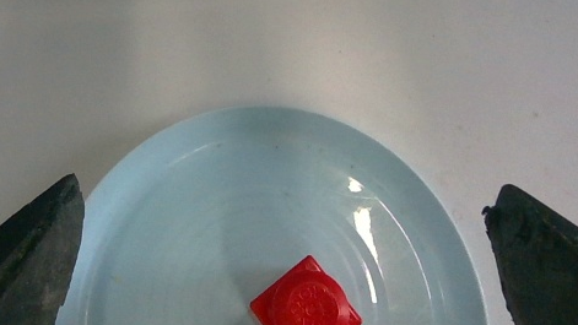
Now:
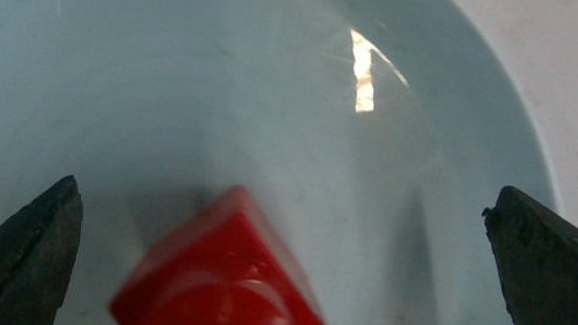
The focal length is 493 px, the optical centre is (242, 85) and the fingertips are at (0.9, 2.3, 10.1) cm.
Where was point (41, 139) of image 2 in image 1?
[186, 245]
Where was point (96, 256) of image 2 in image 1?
[218, 314]
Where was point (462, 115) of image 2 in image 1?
[419, 223]
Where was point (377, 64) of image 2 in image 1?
[368, 197]
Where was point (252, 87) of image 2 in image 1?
[302, 212]
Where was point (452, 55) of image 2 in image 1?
[407, 189]
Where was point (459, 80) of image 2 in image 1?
[413, 203]
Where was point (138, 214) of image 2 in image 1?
[244, 284]
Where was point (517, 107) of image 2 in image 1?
[448, 221]
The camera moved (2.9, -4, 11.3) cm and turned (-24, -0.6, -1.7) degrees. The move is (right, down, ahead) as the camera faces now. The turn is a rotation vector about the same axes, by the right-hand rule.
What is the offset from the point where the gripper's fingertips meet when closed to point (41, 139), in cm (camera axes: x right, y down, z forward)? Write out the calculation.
Same point in image 1: (186, 245)
Lens distortion: small
Without the rotation = (186, 245) rotated by (24, 0.6, 1.7) degrees = (192, 31)
Shift in x = 192 - 41 = 151 px
Pixels from centre = 192 - 242 = -50 px
Depth = (focal length * move right - pixels from centre * move ahead) / shift = (493 * 2.9 - (-50) * 11.3) / 151 = (1429.7 - (-565)) / 151 = 1994.7 / 151 = 13.2 cm
Right of the camera = (x - centre x) * depth / focal length = (41 - 242) * 13.2 / 493 = -5.4 cm
Down from the camera = (y - centre y) * depth / focal length = (139 - 85) * 13.2 / 493 = 1.4 cm
From the fingertips = (right, down, depth) - fingertips = (-5.4, 1.4, 13.2) - (0.9, 2.3, 10.1) = (-6.3, -0.9, 3.1) cm
Between the fingers? no
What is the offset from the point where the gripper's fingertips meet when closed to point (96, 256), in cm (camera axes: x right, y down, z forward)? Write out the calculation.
Same point in image 1: (218, 314)
Lens distortion: small
Without the rotation = (218, 314) rotated by (24, 0.6, 1.7) degrees = (222, 92)
Shift in y = 92 - 256 = -164 px
Pixels from centre = 92 - 85 = 7 px
Depth = (focal length * move down - pixels from centre * move ahead) / shift = (493 * (-4) - 7 * 11.3) / (-164) = (-1972 - 79.1) / (-164) = -2051.1 / (-164) = 12.5 cm
Right of the camera = (x - centre x) * depth / focal length = (96 - 242) * 12.5 / 493 = -3.7 cm
Down from the camera = (y - centre y) * depth / focal length = (256 - 85) * 12.5 / 493 = 4.3 cm
From the fingertips = (right, down, depth) - fingertips = (-3.7, 4.3, 12.5) - (0.9, 2.3, 10.1) = (-4.6, 2.0, 2.4) cm
Between the fingers? no
